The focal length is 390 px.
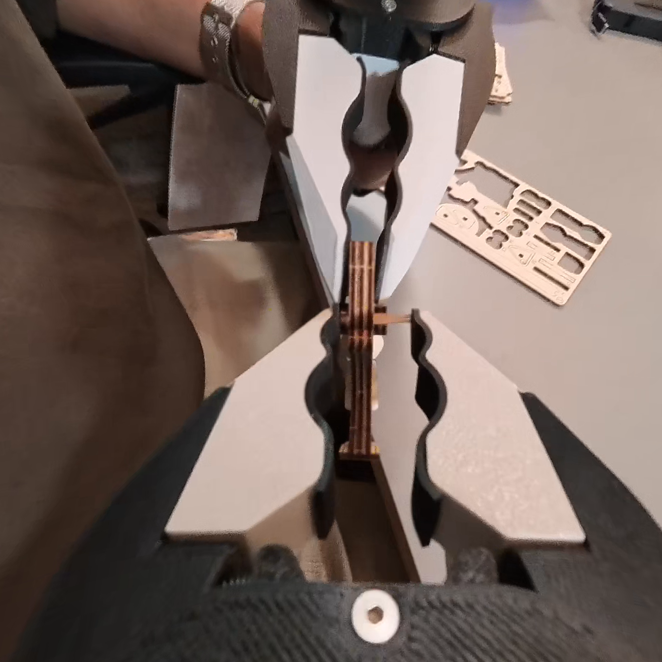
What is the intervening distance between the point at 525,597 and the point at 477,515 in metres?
0.01

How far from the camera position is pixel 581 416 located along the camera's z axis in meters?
0.21

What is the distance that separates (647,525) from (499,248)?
241mm

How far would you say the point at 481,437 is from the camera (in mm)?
77

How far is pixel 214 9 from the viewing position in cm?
26.4

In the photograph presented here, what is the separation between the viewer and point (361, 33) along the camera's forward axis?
0.16 metres

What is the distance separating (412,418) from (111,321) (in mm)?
176

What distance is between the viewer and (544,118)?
355 millimetres

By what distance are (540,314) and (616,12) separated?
448 mm

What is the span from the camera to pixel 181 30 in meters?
0.28

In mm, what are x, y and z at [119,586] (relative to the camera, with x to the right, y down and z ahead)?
(-30, 37, 59)

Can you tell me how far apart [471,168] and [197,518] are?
1.074 feet

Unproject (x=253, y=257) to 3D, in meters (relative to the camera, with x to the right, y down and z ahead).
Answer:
(-0.066, -0.065, 0.368)

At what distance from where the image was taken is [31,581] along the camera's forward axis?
171 mm

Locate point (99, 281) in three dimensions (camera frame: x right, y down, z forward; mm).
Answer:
(-126, -26, 239)

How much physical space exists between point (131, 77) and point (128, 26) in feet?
0.13

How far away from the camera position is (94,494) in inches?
7.79

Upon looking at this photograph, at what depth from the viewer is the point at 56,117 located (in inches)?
9.44
